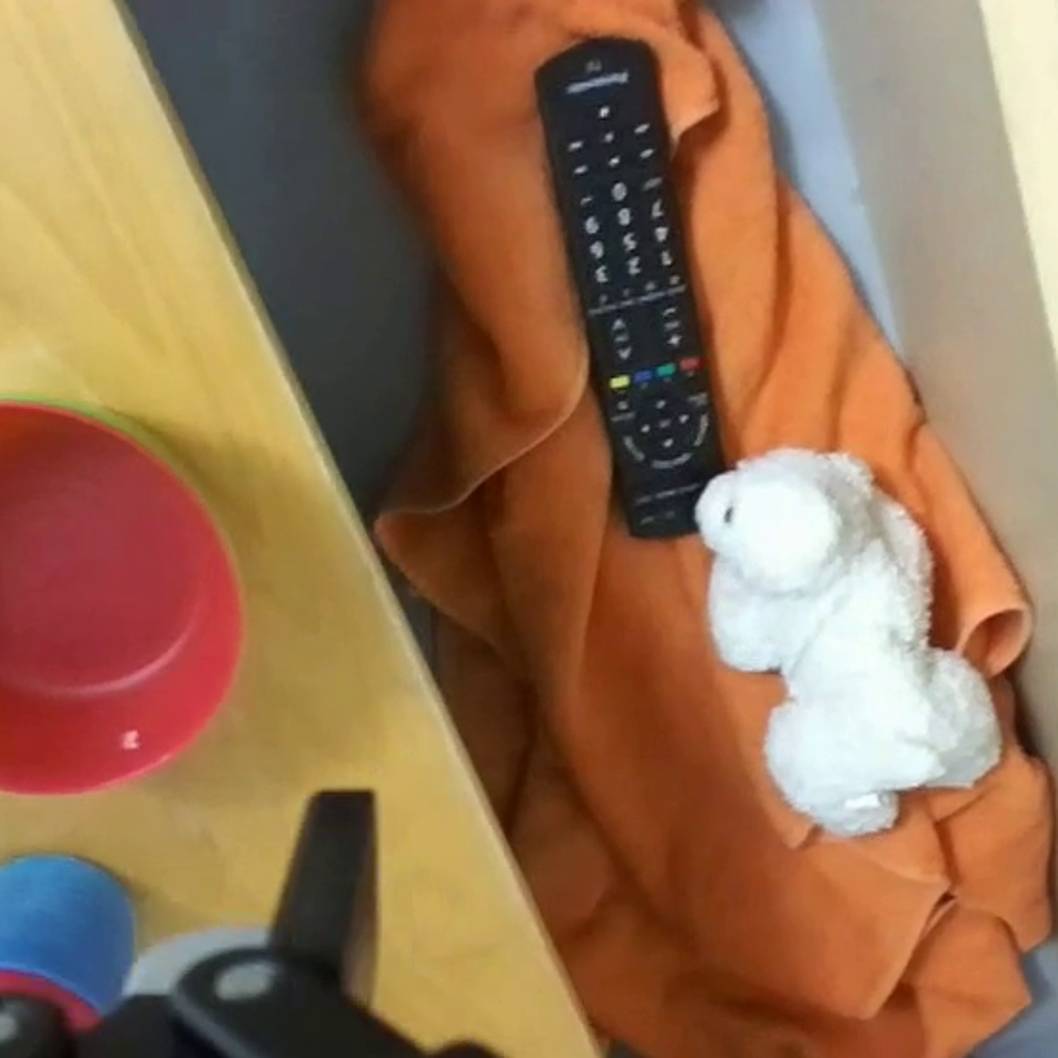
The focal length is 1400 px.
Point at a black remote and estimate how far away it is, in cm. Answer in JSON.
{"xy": [631, 289], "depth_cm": 60.6}
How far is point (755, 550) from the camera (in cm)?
60.3
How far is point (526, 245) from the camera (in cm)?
59.1
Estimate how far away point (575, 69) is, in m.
0.574
